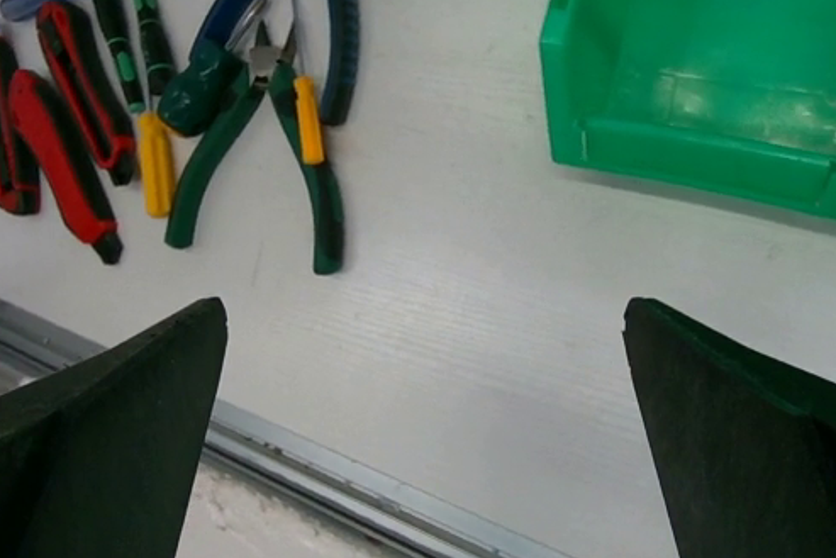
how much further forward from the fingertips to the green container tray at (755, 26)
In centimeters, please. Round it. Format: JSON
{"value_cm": 16}
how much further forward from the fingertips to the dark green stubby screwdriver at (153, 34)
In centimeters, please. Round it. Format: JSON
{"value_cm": 29}
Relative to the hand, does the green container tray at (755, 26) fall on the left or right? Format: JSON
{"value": "right"}
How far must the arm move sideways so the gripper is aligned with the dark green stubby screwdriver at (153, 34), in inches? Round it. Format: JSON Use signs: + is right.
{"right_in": -7}
